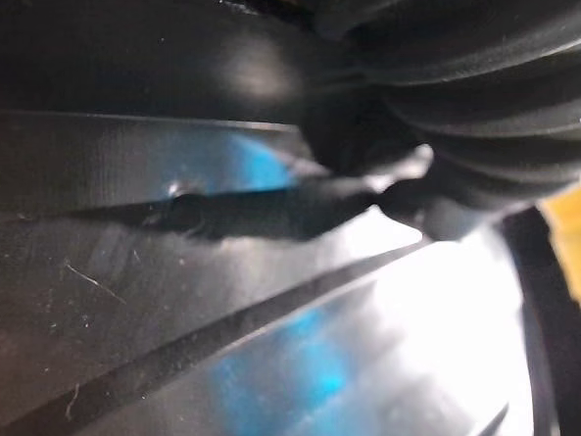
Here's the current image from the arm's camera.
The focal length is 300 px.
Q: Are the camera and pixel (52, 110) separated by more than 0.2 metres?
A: No
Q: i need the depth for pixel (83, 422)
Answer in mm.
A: Approximately 65 millimetres
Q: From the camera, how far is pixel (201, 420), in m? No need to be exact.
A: Approximately 0.08 metres
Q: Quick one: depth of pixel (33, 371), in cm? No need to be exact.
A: Approximately 6 centimetres
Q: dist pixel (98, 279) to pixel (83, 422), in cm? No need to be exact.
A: Approximately 3 centimetres
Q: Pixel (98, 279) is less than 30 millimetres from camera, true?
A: No
